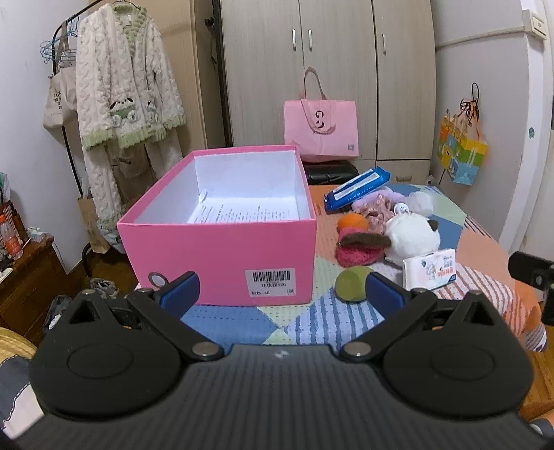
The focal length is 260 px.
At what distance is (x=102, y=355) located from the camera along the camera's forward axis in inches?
1.76

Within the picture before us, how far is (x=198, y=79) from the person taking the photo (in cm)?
114.5

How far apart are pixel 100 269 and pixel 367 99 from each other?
1811mm

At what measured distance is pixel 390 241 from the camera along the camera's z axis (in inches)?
11.87

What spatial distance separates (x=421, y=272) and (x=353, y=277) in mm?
89

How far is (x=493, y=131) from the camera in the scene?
692mm

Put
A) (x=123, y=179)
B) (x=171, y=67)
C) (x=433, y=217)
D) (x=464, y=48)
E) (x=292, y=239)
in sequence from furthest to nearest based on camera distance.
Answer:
(x=123, y=179) > (x=171, y=67) > (x=464, y=48) > (x=433, y=217) > (x=292, y=239)

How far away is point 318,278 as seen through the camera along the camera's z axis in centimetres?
32.1

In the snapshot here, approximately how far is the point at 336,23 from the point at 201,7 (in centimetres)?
73.9

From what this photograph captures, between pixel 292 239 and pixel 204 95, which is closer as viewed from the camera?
pixel 292 239

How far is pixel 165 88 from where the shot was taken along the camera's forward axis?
1014 millimetres

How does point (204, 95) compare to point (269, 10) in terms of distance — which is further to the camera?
point (204, 95)

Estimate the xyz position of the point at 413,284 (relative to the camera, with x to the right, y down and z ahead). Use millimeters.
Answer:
(156, 82, 265)

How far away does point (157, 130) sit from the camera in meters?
1.032

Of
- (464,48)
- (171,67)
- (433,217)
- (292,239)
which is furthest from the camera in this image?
(171,67)

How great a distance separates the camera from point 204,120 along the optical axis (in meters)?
1.253

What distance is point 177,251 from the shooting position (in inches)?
9.50

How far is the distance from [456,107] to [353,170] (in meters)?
0.623

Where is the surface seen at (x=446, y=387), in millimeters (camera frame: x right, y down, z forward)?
(36, 37, 37)

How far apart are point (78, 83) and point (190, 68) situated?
2.010 feet

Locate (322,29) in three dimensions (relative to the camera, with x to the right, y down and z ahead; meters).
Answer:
(0.194, -0.836, 0.943)

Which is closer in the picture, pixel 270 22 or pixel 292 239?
pixel 292 239

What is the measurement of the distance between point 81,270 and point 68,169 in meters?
0.622
